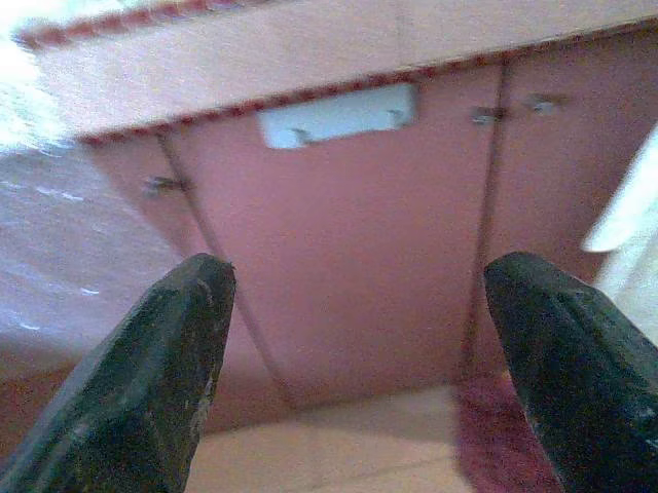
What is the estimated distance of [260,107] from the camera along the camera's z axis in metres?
0.37

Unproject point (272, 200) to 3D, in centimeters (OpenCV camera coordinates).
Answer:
(-6.4, -4.7, 47.8)

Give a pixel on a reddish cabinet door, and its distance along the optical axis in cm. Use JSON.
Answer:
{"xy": [340, 257], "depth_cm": 56.2}

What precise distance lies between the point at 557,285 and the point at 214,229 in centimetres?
45.2

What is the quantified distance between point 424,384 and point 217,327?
844 millimetres

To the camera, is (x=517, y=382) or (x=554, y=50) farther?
(x=554, y=50)

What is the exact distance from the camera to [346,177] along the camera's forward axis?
1.540 feet

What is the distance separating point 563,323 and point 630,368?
1.2cm

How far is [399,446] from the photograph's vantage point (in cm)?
80.5

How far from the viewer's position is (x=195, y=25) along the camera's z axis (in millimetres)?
316

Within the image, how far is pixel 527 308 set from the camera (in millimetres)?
80

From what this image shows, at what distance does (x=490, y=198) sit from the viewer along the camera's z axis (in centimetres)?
52.4

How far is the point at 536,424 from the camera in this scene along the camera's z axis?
0.08 metres

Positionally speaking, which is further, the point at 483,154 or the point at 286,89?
the point at 483,154

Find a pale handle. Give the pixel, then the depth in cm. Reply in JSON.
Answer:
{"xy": [334, 116], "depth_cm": 40.4}

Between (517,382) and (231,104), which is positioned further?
(231,104)

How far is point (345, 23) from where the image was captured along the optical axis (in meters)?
0.33

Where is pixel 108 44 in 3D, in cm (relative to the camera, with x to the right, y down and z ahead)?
(-17.0, -15.2, 31.9)

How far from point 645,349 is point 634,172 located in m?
0.51
